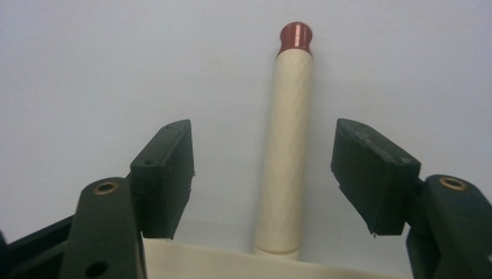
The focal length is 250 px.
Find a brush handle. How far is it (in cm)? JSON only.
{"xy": [277, 236], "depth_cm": 11.5}
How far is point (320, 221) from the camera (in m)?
0.120
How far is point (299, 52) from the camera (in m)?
0.155
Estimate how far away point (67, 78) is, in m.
0.194
